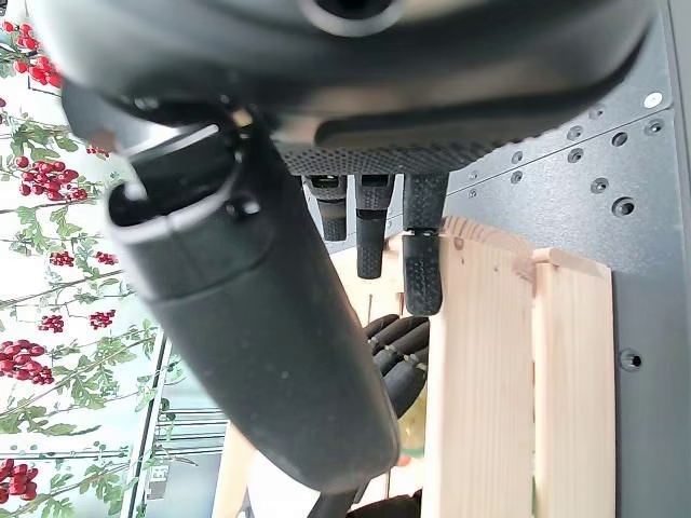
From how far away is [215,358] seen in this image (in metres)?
0.06

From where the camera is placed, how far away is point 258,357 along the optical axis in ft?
0.22

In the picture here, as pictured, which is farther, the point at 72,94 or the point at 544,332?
the point at 544,332

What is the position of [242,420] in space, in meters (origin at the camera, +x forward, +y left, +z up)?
(0.075, 0.024, -0.035)

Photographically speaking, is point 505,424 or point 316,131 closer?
point 316,131

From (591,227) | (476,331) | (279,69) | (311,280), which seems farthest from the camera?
(591,227)

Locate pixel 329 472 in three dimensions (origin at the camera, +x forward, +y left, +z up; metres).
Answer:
(0.088, 0.004, -0.056)

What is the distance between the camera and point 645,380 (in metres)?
0.21

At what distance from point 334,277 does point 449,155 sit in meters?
0.04

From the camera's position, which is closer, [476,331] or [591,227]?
[476,331]

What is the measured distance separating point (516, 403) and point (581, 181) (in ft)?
0.62

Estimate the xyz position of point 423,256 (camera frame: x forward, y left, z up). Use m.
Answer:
(0.130, -0.032, 0.005)

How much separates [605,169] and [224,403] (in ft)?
0.95

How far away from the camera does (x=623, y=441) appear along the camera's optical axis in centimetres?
20.4

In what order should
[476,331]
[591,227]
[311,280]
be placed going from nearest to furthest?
[311,280]
[476,331]
[591,227]

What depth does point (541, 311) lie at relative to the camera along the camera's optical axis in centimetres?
16.5

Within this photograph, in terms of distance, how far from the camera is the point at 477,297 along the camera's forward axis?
0.460 feet

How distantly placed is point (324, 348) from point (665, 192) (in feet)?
0.88

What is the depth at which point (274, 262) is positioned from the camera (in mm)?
61

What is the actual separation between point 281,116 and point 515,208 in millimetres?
285

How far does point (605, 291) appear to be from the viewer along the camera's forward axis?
21.0 cm

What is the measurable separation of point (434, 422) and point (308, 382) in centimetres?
8.1

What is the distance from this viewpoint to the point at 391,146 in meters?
0.07
